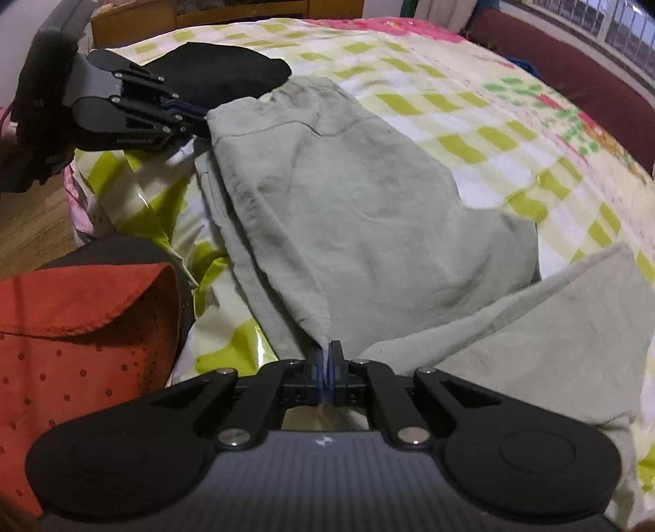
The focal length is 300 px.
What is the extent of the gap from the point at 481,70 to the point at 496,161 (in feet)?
1.75

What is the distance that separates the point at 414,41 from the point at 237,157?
777 mm

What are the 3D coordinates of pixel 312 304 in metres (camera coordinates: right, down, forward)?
(-0.005, 0.017, 0.165)

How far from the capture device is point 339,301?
0.18m

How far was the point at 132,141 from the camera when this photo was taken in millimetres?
180

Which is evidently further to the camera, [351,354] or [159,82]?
[159,82]

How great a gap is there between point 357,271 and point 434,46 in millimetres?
867

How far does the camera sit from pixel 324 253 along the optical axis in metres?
0.20

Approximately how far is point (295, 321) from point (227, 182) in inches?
4.76

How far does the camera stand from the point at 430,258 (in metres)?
0.19

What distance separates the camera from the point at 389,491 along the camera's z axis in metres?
0.04

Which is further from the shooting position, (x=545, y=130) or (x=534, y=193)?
(x=545, y=130)

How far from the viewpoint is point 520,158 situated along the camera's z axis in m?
0.33

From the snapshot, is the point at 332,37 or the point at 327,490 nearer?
the point at 327,490

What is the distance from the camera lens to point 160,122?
0.662 feet

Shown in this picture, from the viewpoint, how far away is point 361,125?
262 mm

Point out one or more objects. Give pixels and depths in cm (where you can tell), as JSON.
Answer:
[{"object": "pants", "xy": [368, 196], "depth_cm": 22.8}, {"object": "bed", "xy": [470, 114], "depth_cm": 38.6}, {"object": "red dotted cloth", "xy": [82, 319]}, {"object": "wooden floor", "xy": [37, 221]}]

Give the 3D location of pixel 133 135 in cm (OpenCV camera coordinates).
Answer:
(-13.8, -10.1, 17.5)
